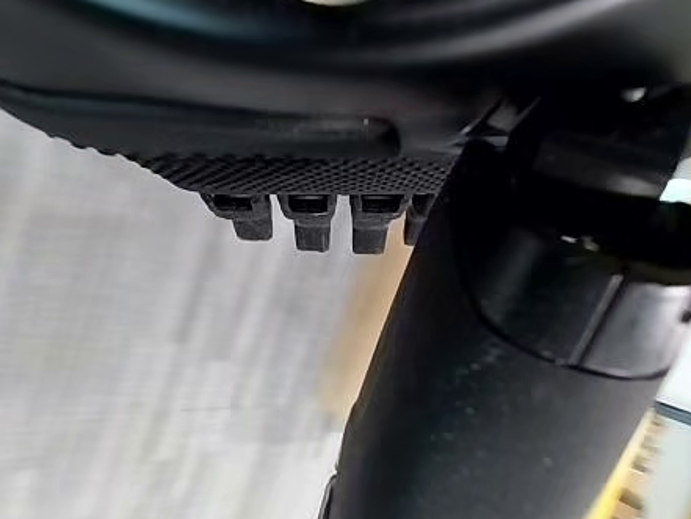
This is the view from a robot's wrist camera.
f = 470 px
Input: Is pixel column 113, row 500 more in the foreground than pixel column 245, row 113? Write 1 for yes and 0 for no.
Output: 0
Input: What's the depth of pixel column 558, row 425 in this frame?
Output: 7.0cm
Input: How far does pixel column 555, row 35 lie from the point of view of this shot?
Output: 4.9cm
